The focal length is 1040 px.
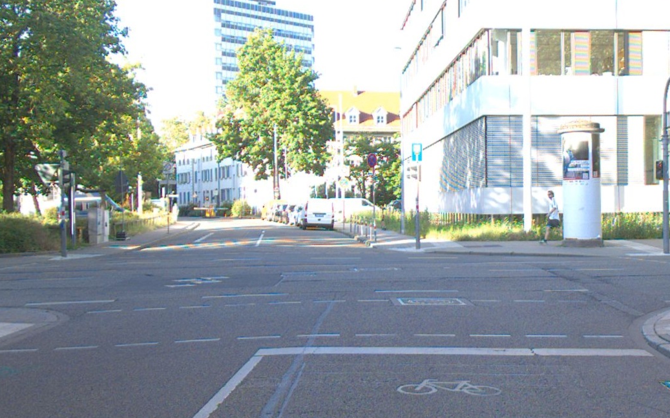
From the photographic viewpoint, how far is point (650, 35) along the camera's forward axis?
46738 millimetres

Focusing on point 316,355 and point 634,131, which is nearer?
point 316,355

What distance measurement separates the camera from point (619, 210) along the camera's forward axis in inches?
1834

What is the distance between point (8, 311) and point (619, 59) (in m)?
37.2

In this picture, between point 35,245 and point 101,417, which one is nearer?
point 101,417

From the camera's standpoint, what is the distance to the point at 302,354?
10.9 metres

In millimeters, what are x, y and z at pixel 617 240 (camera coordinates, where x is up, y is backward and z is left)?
(-1118, -37618, -10406)

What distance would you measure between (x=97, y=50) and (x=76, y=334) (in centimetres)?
2357

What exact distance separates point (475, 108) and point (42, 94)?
19236 millimetres

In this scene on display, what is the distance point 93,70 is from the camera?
150 ft

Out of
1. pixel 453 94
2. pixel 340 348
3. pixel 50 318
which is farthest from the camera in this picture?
pixel 453 94

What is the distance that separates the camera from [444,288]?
18878mm

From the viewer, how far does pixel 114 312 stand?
661 inches

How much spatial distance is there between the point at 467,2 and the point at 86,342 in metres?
41.9

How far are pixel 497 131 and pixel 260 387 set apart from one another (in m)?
38.7

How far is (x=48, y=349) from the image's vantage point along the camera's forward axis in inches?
507

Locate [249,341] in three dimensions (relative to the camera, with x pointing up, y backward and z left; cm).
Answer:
(-147, -1232, 98)

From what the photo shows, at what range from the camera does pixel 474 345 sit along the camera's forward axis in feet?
38.2

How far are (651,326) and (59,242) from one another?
29.4m

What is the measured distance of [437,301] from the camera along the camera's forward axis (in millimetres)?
16519

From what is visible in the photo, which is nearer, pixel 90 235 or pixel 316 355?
pixel 316 355

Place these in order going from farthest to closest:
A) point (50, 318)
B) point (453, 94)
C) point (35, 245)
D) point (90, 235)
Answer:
point (453, 94) > point (90, 235) > point (35, 245) > point (50, 318)

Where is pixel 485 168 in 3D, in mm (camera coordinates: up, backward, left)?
(1771, -46980, -6837)
